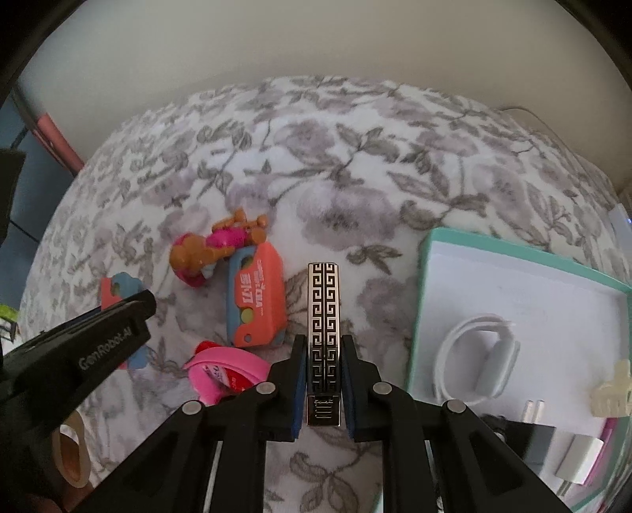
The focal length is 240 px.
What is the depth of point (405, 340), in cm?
15.0
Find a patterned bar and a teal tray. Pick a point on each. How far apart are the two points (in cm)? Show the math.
Patterned bar: at (324, 316), depth ≈ 11.5 cm
Teal tray: at (425, 276), depth ≈ 13.1 cm
Offset in the image plane ≈ 6.2 cm
Depth offset = 13.1 - 11.5 = 1.6 cm
Straight-line distance = sqrt(offset in the image plane^2 + depth offset^2) = sqrt(6.2^2 + 1.6^2) = 6.4 cm
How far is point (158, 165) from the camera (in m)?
0.270
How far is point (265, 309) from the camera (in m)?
0.148
